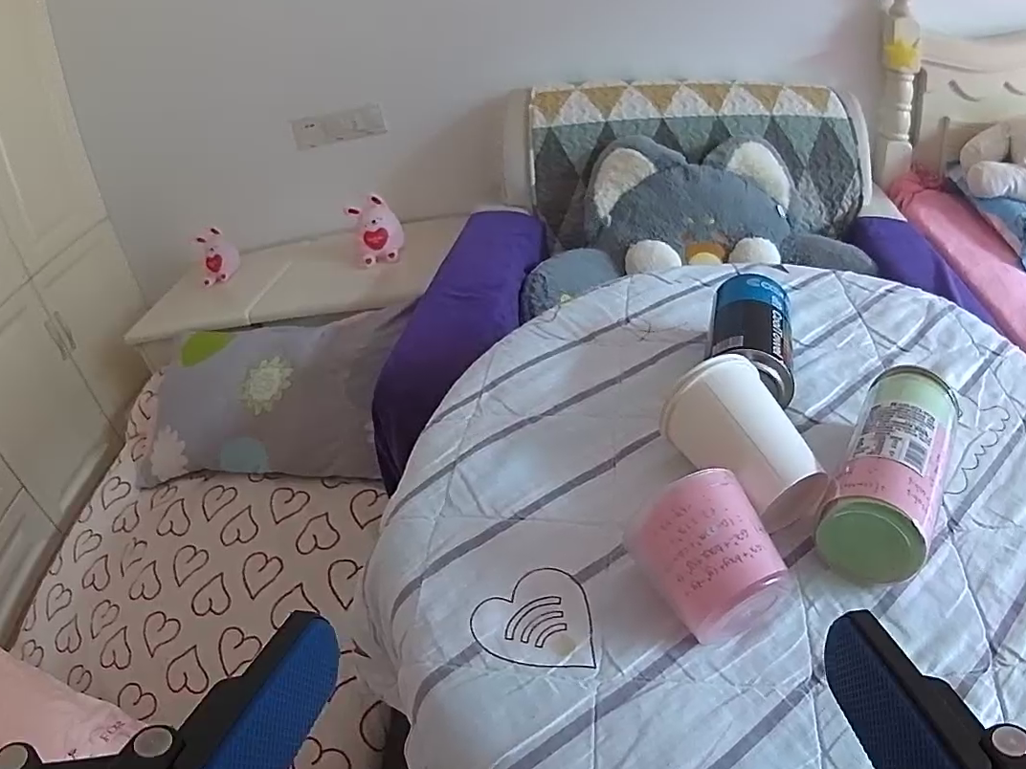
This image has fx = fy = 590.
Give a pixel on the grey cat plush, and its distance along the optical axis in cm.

[695, 219], 96 cm

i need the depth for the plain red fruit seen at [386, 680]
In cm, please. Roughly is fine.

not found

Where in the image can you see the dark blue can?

[751, 324]

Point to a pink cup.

[705, 553]

